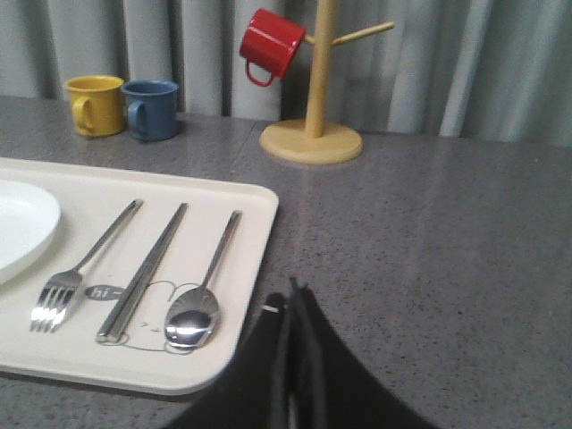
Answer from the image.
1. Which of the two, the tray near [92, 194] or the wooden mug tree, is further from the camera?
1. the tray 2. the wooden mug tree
2
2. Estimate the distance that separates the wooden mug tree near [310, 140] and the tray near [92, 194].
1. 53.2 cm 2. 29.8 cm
2
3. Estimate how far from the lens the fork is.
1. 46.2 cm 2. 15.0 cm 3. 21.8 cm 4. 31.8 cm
4
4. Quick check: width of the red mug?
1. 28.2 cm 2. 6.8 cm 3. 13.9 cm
2
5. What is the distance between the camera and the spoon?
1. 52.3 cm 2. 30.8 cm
2
